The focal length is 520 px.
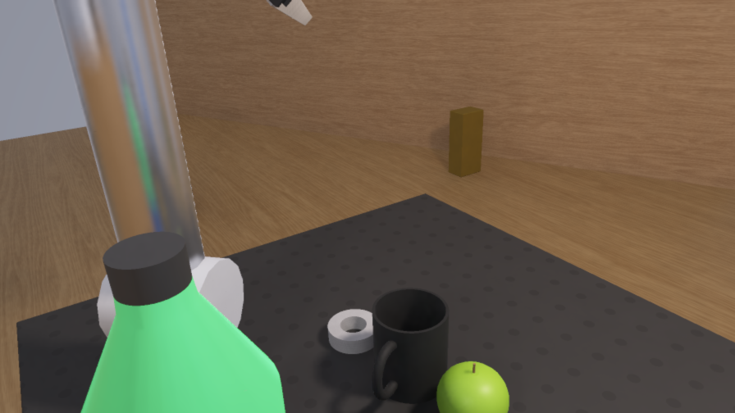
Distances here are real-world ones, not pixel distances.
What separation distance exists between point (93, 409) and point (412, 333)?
1.084 feet

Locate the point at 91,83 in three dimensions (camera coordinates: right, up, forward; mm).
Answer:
(-210, 94, 397)

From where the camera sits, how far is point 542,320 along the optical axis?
0.649 meters

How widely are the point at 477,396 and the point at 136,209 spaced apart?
338mm

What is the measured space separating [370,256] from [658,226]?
1960 millimetres

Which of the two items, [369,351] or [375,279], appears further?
[375,279]

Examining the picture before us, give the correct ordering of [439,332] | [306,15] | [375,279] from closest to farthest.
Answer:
[439,332] < [375,279] < [306,15]

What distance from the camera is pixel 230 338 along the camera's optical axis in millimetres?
223

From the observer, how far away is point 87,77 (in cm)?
39.6

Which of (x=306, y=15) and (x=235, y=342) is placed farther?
(x=306, y=15)

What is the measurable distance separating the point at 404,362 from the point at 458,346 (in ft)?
0.398

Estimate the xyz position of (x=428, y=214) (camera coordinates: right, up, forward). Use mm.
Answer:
(110, -14, 942)

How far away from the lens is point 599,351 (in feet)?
1.951

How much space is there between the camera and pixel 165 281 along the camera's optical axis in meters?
0.196

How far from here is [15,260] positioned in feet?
7.412

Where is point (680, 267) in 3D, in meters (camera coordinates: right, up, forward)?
(1.192, -0.233, 1.991)

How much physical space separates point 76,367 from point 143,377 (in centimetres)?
49.6

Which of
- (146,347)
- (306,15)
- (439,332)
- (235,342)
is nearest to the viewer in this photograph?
(146,347)

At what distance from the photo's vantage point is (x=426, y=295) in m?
0.562

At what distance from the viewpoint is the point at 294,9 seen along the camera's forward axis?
0.802m

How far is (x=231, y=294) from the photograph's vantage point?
52.7cm

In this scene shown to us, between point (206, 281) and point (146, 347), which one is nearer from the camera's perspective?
point (146, 347)

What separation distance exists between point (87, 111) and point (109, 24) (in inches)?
2.90
